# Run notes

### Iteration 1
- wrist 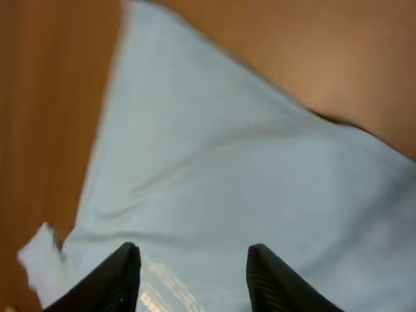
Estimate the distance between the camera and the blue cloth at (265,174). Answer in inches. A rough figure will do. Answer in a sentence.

The camera is separated from the blue cloth at (265,174) by 9 inches.

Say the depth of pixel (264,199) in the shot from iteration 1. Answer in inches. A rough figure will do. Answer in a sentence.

Pixel (264,199) in the shot from iteration 1 lies at roughly 10 inches from the camera.

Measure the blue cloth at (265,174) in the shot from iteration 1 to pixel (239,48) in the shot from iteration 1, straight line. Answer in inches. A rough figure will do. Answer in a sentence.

The Euclidean distance from the blue cloth at (265,174) in the shot from iteration 1 to pixel (239,48) in the shot from iteration 1 measures 4 inches.


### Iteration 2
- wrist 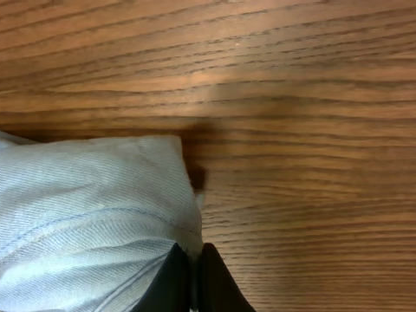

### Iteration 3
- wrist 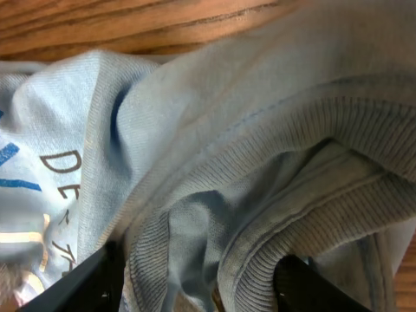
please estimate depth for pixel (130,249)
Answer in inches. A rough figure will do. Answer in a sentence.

The camera sees pixel (130,249) at a depth of 4 inches.

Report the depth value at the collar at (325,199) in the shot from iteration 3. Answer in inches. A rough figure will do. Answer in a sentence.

The range from the camera to the collar at (325,199) in the shot from iteration 3 is 3 inches.

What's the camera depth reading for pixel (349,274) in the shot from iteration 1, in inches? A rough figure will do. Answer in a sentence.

The camera is separated from pixel (349,274) in the shot from iteration 1 by 9 inches.

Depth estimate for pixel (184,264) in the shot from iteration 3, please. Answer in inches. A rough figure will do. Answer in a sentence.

The range from the camera to pixel (184,264) in the shot from iteration 3 is 5 inches.

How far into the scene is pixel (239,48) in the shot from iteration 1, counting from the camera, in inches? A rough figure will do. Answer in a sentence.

Seen from the camera, pixel (239,48) in the shot from iteration 1 lies at a depth of 9 inches.

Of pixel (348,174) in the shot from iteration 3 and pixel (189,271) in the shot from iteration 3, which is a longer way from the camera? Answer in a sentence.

Of pixel (348,174) in the shot from iteration 3 and pixel (189,271) in the shot from iteration 3, the one sitting further away is pixel (189,271) in the shot from iteration 3.

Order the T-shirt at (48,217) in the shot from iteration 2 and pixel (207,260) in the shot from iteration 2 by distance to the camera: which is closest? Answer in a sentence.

Measured from the camera, the closer of the T-shirt at (48,217) in the shot from iteration 2 and pixel (207,260) in the shot from iteration 2 is pixel (207,260) in the shot from iteration 2.

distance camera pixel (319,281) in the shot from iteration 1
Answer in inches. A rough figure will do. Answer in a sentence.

Pixel (319,281) in the shot from iteration 1 appears at a camera distance of 9 inches.

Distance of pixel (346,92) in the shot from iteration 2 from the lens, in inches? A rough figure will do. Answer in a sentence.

The distance between the lens and pixel (346,92) in the shot from iteration 2 is 6 inches.

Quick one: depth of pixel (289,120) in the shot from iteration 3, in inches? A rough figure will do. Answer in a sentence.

The camera depth at pixel (289,120) in the shot from iteration 3 is 3 inches.

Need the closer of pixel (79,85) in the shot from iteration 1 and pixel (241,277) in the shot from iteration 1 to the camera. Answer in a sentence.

Comparing pixel (79,85) in the shot from iteration 1 and pixel (241,277) in the shot from iteration 1, the smaller distance from the camera belongs to pixel (241,277) in the shot from iteration 1.

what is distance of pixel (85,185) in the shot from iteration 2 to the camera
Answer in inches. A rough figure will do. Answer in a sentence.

The camera sees pixel (85,185) in the shot from iteration 2 at a depth of 5 inches.

